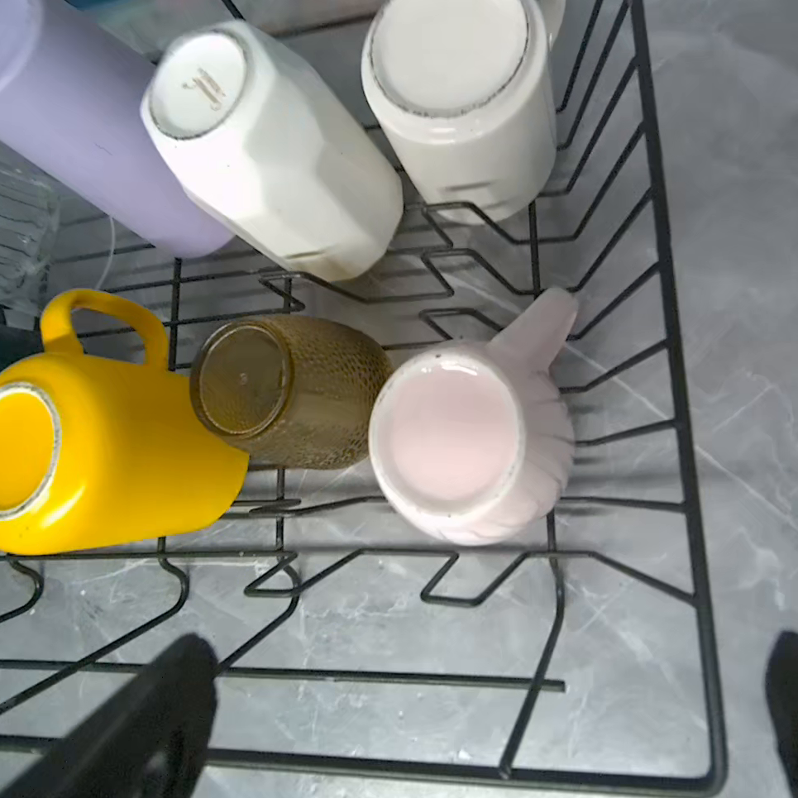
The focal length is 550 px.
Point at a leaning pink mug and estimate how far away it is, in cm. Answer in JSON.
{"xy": [461, 447], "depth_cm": 17.9}
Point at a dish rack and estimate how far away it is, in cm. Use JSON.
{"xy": [697, 570], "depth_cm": 17.2}
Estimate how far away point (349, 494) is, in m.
0.320
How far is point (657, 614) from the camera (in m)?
0.275
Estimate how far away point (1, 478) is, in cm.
22.5
